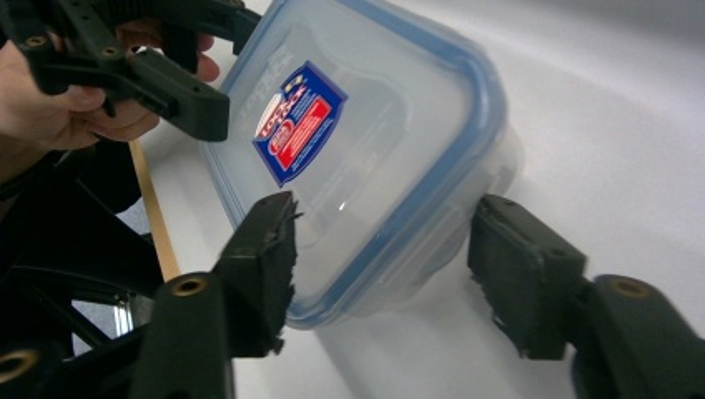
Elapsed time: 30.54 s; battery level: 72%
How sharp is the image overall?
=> The image is somewhat soft and grainy, with fine details blurred.
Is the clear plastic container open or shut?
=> The container appears shut, with its lid on.
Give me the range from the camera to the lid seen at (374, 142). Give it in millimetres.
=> 91
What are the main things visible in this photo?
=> A clear plastic container with a blue-edged lid and a label, black gripper parts, a person's hand and a white surface are in view.
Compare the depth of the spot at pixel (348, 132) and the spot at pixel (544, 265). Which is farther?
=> spot at pixel (348, 132)
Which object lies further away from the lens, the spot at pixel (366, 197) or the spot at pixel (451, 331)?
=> spot at pixel (451, 331)
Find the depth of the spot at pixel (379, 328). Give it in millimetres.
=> 142
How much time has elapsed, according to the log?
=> 30.54 s
